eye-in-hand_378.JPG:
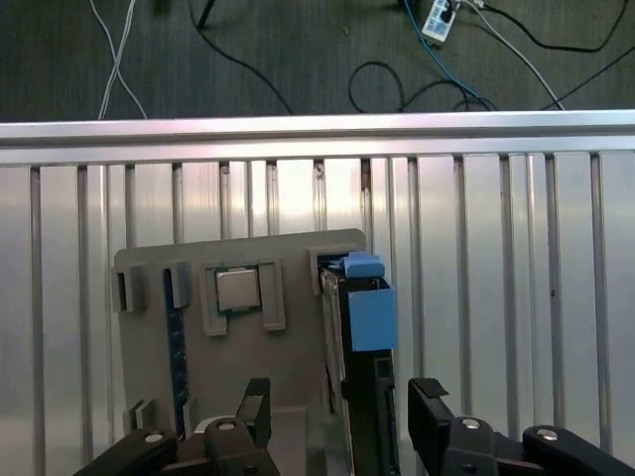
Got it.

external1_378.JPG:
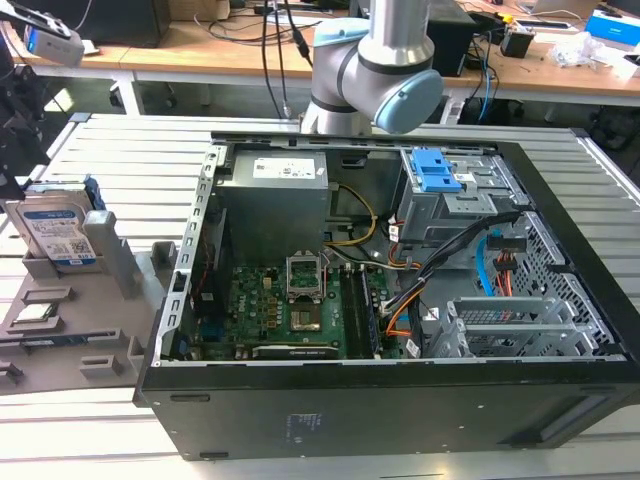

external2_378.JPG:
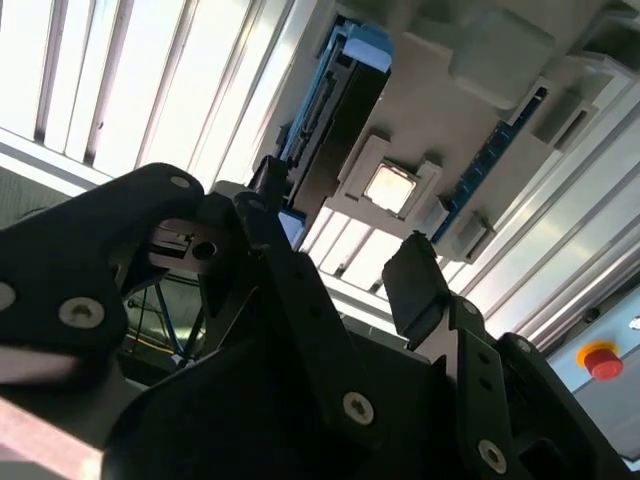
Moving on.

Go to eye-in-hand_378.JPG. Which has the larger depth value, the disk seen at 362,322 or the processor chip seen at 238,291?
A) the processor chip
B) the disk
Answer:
A)
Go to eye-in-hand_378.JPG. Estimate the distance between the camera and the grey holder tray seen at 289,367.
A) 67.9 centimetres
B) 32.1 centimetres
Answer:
B)
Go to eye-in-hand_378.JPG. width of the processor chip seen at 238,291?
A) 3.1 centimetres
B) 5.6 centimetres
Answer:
A)
